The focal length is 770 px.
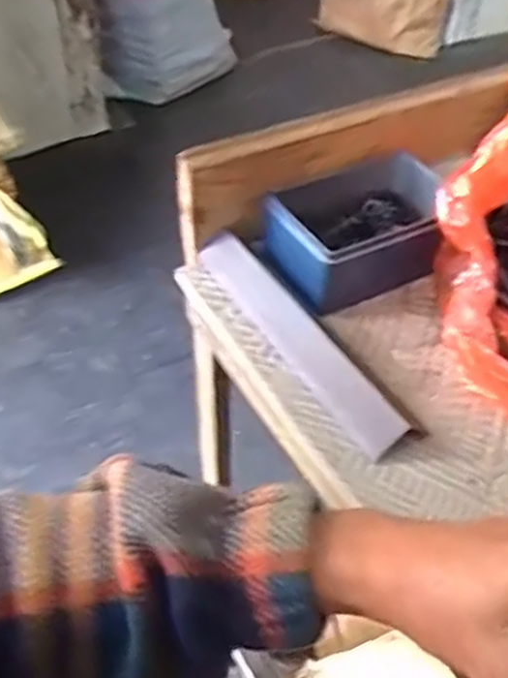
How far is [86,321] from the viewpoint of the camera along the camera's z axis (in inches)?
75.52

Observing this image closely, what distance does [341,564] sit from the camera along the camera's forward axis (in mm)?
296

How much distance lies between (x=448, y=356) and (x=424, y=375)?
2.3 cm

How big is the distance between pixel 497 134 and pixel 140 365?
1.27 meters

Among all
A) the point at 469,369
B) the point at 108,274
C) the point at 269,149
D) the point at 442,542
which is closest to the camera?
the point at 442,542

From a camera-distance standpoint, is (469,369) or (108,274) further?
(108,274)

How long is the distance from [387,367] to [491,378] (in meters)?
0.08

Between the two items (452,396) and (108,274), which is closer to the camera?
(452,396)

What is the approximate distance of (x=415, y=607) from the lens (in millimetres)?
277

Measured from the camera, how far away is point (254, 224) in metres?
0.65

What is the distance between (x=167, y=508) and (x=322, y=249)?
31.7cm

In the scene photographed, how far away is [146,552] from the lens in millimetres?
294

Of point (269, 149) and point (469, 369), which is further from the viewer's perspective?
point (269, 149)

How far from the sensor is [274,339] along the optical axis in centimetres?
58.2

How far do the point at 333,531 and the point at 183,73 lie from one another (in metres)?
2.56

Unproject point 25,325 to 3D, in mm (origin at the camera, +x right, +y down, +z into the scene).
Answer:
(-536, -31, 1866)

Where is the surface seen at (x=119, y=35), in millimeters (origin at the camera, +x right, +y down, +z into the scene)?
(-431, -983, 2550)

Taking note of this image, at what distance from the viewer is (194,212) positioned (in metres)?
0.61

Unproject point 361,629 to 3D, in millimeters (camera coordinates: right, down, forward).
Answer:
(173, 463, 1222)

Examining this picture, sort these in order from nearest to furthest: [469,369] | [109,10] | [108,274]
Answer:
[469,369] → [108,274] → [109,10]

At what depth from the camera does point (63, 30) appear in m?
2.28

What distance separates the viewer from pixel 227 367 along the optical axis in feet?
2.18

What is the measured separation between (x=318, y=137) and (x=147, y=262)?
4.939ft
